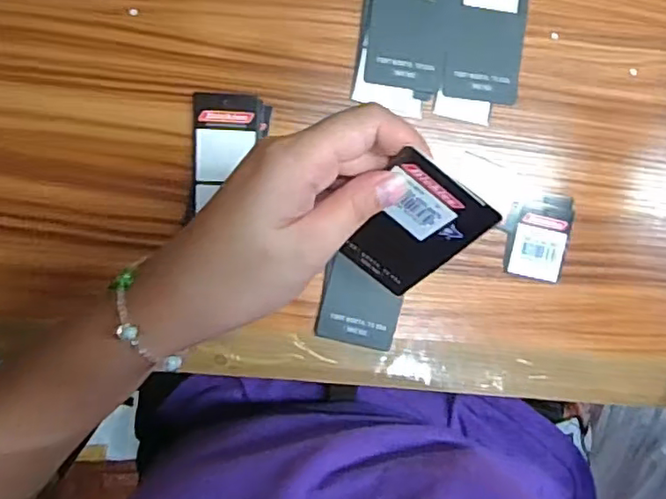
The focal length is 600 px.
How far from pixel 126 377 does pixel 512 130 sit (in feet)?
0.898

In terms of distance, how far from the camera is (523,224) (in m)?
0.389

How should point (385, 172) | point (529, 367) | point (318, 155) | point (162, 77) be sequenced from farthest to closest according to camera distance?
1. point (529, 367)
2. point (162, 77)
3. point (385, 172)
4. point (318, 155)

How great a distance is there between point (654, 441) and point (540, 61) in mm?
843

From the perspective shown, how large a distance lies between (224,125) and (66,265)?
12.7 centimetres

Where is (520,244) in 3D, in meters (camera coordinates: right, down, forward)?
(0.123, -0.003, 0.390)

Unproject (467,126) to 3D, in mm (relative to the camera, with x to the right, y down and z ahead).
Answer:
(86, -79, 381)

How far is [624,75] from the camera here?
389 millimetres

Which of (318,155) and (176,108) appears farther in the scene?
(176,108)

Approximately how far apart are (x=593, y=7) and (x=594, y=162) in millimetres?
100

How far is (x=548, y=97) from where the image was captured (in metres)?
0.386

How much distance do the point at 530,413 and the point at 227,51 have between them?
0.335 meters

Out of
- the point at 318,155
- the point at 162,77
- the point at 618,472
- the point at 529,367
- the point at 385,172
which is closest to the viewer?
the point at 318,155

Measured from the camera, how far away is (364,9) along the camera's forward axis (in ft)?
1.208

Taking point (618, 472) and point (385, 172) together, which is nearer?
point (385, 172)

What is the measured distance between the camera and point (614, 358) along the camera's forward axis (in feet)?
1.319

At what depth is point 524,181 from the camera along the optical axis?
0.389 metres

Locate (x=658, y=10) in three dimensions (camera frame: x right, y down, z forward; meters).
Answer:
(0.212, -0.156, 0.384)

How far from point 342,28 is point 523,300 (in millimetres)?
210

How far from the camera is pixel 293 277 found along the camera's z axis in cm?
23.6

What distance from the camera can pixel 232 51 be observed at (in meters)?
0.367

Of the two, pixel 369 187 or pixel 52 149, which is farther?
pixel 52 149

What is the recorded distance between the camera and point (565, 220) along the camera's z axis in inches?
15.41
